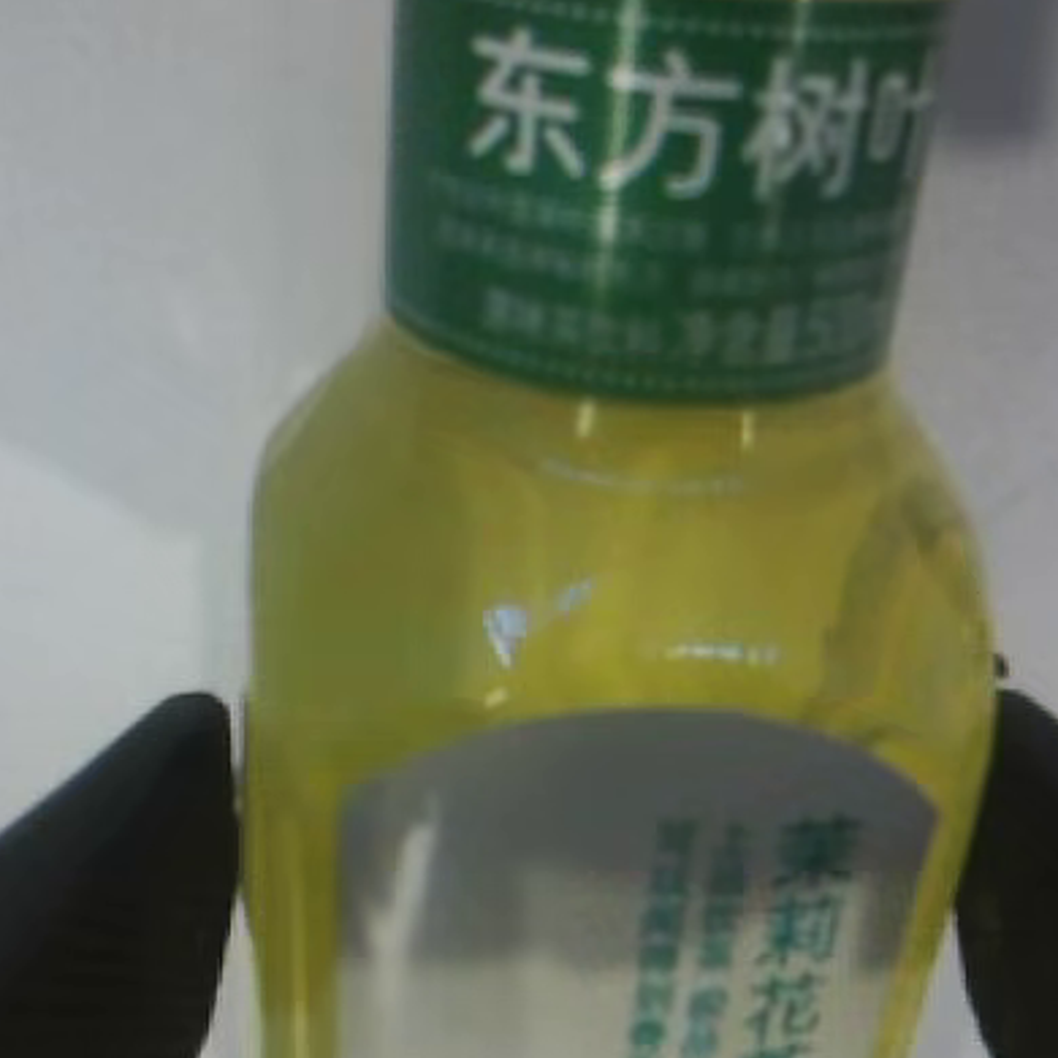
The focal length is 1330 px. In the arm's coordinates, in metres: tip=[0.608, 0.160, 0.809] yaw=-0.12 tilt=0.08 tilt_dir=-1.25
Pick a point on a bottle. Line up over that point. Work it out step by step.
Bottle: pixel (619, 722)
Where the gripper would land: (596, 786)
Offset right in the image ≈ 0.000 m
Offset up in the image ≈ 0.026 m
Image right, in the arm's axes = (cos(yaw), sin(yaw)) = (cos(-0.12), sin(-0.12)) = (0.993, -0.120)
Image up, in the arm's axes = (-sin(yaw), cos(yaw)) = (0.120, 0.993)
Move = offset right × image right + offset up × image up = 0.000 × (0.993, -0.120) + 0.026 × (0.120, 0.993) = (0.003, 0.026) m
New position = tip + move = (0.608, 0.160) + (0.003, 0.026) = (0.611, 0.186) m
Length of the move = √(0.003² + 0.026²) = 0.026 m
Already lined up (within 0.02 m)? 0.026 ≥ 0.02, so no
